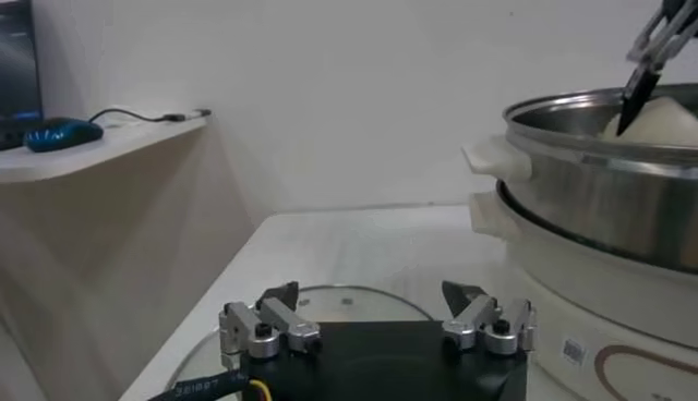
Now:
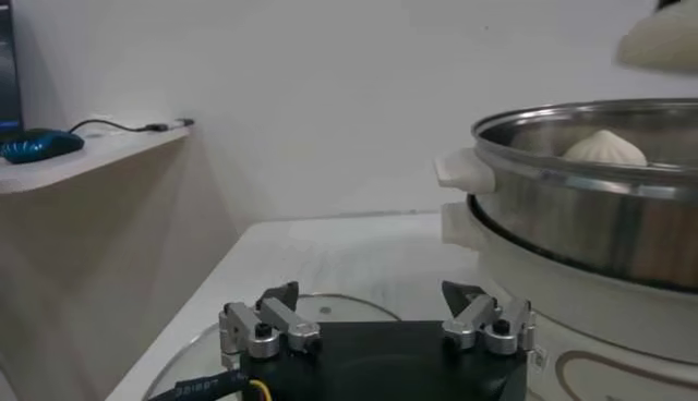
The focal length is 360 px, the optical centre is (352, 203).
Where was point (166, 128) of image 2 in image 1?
[183, 118]
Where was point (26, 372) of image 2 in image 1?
[47, 359]
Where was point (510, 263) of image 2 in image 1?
[547, 253]
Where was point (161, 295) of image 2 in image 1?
[178, 287]
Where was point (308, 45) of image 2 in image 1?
[326, 33]
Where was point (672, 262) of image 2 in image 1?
out of view
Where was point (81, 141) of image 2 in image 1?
[100, 130]
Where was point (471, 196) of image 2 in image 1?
[501, 185]
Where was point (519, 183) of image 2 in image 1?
[560, 169]
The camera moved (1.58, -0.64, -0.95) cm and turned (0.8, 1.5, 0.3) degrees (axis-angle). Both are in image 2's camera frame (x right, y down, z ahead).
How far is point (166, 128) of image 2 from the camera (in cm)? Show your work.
In image 1: (183, 118)
Lens distortion: small
Without the rotation = (183, 118) rotated by (-0.8, -1.5, -0.3) degrees = (171, 123)
Parallax in x = 171 - 166 = 5 px, too small to triangulate
Estimated depth ≈ 63.6 cm
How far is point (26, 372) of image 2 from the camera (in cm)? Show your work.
In image 1: (47, 359)
Lens distortion: small
Without the rotation = (47, 359) rotated by (-0.8, -1.5, -0.3) degrees = (29, 370)
Parallax in x = 29 - 26 = 3 px, too small to triangulate
Estimated depth ≈ 98.7 cm
